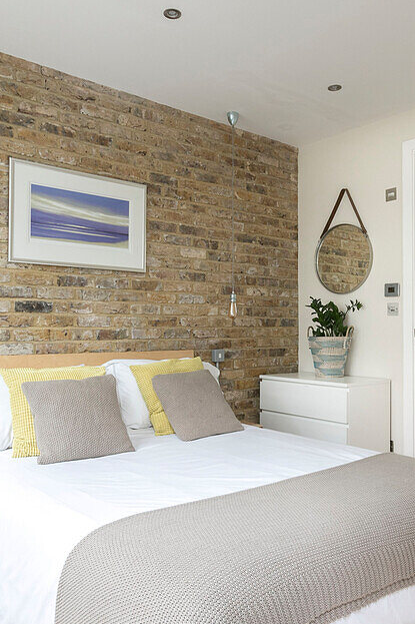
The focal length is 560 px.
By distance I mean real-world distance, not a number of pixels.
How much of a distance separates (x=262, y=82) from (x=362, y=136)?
109 cm

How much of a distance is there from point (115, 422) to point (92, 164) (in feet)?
5.37

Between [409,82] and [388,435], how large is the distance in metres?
2.24

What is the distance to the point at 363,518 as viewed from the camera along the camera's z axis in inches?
62.9

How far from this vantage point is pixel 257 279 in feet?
14.1

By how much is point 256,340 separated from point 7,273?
1.97m

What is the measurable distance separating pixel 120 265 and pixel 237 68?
1295mm

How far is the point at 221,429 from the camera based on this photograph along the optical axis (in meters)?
2.93

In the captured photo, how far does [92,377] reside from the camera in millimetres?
2768

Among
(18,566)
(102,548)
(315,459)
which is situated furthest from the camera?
(315,459)

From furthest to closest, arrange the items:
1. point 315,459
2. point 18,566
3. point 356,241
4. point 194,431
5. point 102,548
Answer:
point 356,241
point 194,431
point 315,459
point 18,566
point 102,548

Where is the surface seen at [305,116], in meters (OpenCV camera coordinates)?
(0.67, -1.32, 4.02)

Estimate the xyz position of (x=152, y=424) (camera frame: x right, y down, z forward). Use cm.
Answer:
(-30, 62, 299)

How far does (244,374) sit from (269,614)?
9.72 feet

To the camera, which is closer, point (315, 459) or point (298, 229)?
point (315, 459)

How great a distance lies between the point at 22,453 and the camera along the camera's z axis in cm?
242

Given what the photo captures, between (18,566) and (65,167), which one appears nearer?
(18,566)

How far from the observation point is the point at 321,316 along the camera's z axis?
164 inches

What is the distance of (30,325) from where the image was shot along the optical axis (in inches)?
121

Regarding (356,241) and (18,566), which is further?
(356,241)

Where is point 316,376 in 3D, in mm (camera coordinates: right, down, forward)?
(814, 491, 4141)

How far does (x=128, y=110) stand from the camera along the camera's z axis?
3.61 meters

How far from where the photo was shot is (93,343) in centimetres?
333
